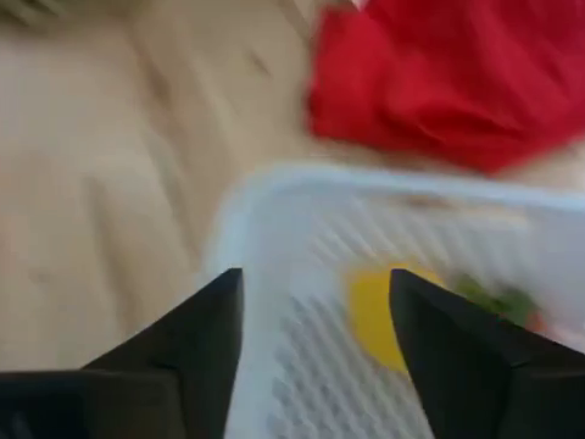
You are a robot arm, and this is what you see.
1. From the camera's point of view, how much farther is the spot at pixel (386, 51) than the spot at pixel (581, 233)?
13.1 cm
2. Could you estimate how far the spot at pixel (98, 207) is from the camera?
22.2 cm
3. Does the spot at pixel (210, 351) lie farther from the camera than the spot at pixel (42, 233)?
Nope
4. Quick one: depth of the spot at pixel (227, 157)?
23.7 cm
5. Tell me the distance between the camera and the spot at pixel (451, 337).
7.5 cm
